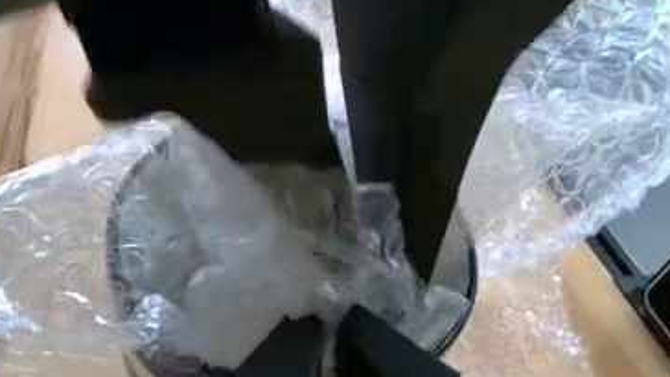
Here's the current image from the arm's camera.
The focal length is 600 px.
delta depth the surface at x=628, y=304 vs the surface at x=635, y=61?
1) 25 cm 2) 13 cm 3) 100 cm 4) 50 cm
2)
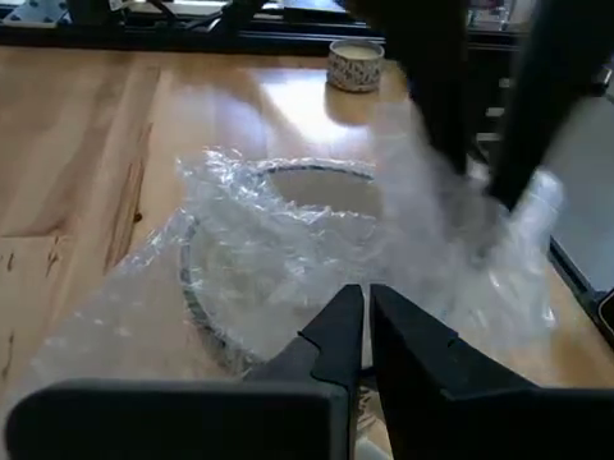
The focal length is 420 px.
delta depth the surface at x=152, y=271 vs the surface at x=522, y=124?
1) 16 cm 2) 28 cm
1)
